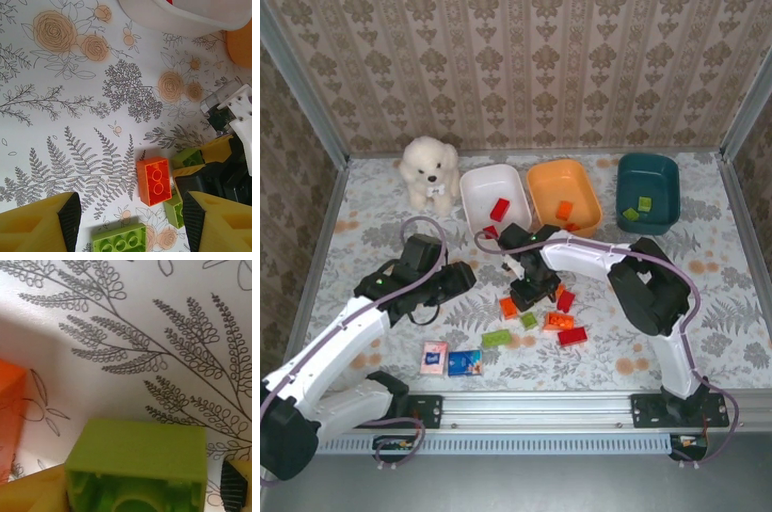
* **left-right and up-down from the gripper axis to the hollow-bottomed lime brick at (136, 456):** 6 millimeters left, then 19 millimeters up
